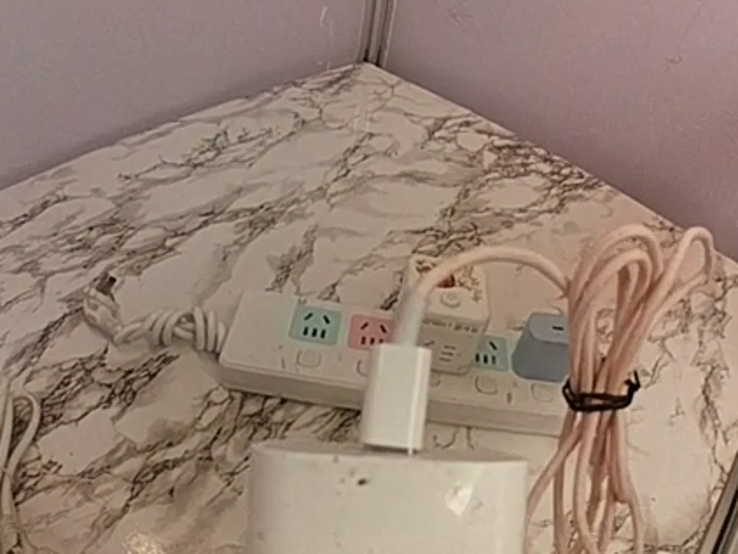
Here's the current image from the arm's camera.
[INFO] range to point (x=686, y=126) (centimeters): 64.8
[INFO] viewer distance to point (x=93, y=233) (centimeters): 51.7
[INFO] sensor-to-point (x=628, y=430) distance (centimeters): 42.5
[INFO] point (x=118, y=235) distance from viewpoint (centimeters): 51.9
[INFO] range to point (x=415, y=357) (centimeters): 9.2
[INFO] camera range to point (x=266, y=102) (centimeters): 75.5
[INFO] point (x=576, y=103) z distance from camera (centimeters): 74.0
